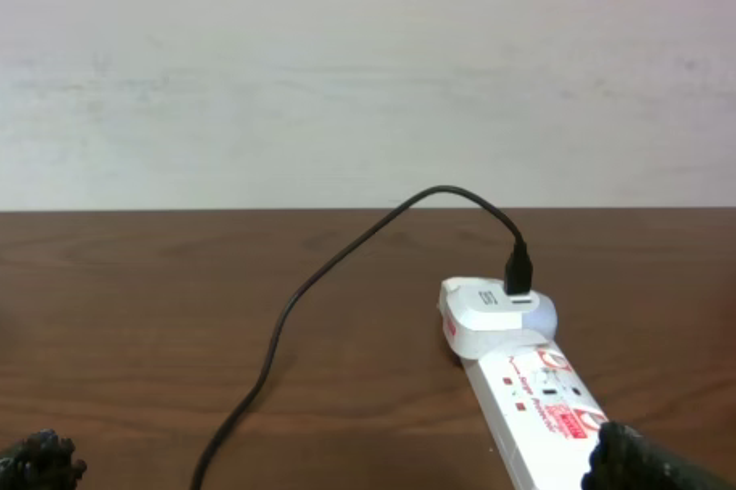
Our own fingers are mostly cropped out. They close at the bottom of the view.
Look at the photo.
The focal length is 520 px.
To bring the tool in line with the white adapter, nudge it right.
